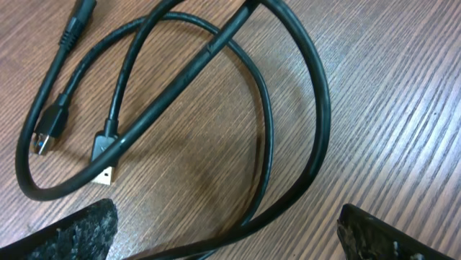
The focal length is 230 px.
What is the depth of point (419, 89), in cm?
17.9
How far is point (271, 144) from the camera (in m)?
0.156
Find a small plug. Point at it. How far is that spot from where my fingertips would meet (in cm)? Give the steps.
Where the fingertips would meet: pixel (228, 213), depth ≈ 9.5 cm
Small plug: pixel (48, 131), depth ≈ 14.0 cm
Forward = object depth - fingertip depth = 14.0 - 9.5 = 4.5 cm
Right of the fingertips ≈ -10.9 cm
Down from the fingertips ≈ -3.3 cm
Total distance = √(forward² + right² + down²) = √(4.5² + (-10.9)² + (-3.3)²) = 12.2 cm
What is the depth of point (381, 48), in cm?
18.3
